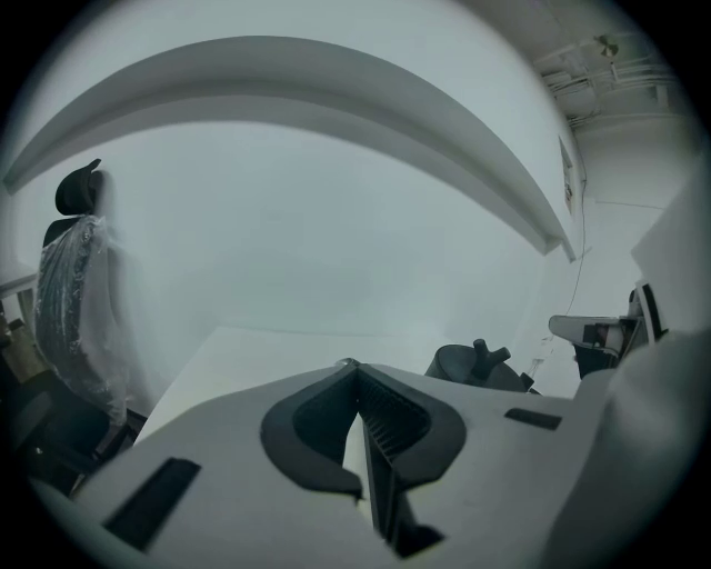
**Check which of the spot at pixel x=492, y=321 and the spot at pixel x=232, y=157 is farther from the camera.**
spot at pixel x=492, y=321

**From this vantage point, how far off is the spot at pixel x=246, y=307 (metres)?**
0.418

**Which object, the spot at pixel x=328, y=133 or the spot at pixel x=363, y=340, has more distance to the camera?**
spot at pixel x=363, y=340

